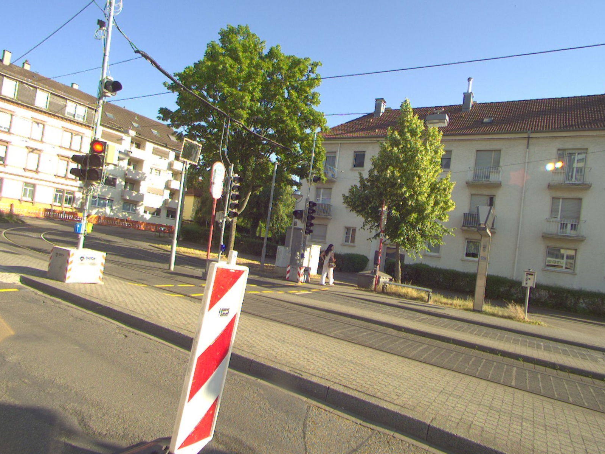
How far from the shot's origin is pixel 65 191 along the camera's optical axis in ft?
149

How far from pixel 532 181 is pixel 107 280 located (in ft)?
78.3

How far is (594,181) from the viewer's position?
21207mm

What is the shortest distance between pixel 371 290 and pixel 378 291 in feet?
0.92

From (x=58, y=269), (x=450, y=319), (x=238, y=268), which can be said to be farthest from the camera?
(x=238, y=268)

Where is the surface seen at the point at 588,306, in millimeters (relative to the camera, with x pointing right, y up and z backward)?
(13833, -3690, -17541)

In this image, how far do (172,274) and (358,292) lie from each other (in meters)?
6.68

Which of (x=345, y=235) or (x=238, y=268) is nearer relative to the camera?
(x=238, y=268)

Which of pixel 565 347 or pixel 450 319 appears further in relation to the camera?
pixel 450 319

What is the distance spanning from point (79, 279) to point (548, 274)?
2407 centimetres

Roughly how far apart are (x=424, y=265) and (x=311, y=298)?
13.9 metres

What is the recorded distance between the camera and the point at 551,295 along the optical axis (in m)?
18.4

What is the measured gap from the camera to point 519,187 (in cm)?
2323

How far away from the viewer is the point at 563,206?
72.2 feet

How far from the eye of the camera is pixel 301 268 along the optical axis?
49.5 ft

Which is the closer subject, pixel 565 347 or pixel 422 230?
pixel 565 347

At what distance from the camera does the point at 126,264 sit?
13.2 meters

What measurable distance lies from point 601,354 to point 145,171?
54074 mm

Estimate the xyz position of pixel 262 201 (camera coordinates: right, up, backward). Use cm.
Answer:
(-428, 255, -4006)

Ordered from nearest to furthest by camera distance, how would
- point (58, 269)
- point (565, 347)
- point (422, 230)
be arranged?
point (58, 269) < point (565, 347) < point (422, 230)

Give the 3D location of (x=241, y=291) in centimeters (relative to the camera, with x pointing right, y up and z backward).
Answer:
(-170, -175, -1046)

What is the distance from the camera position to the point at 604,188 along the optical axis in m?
21.0

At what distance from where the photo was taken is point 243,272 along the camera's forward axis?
16.0m
